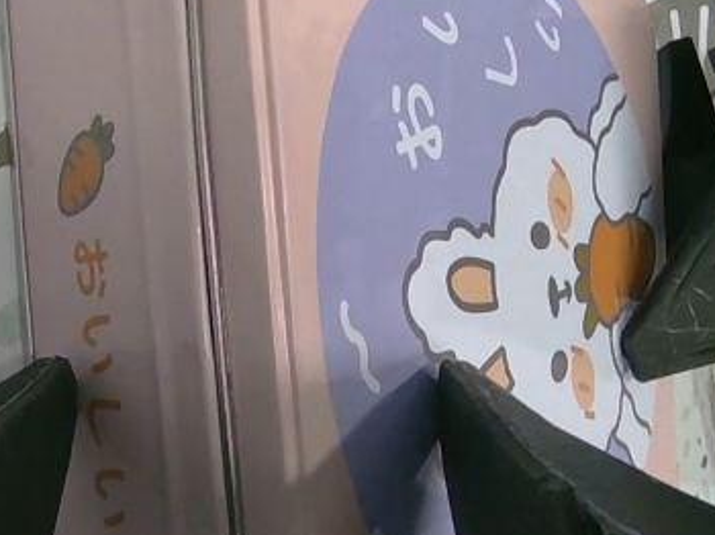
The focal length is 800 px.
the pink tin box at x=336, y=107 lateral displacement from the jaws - right: 0.6 inches
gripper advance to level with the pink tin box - 0.9 inches
